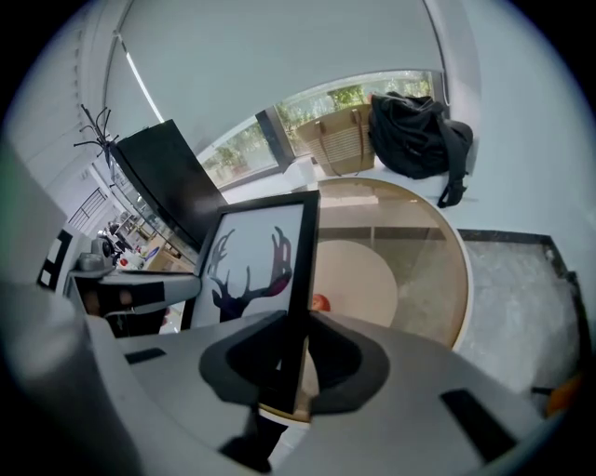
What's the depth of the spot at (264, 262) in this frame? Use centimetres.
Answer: 13 cm
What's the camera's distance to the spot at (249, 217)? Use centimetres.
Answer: 16 cm
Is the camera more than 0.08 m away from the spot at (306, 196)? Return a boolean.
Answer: true
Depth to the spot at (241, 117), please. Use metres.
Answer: 0.59 m
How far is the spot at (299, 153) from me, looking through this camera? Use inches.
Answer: 34 in
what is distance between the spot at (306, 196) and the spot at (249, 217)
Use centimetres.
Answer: 7 cm
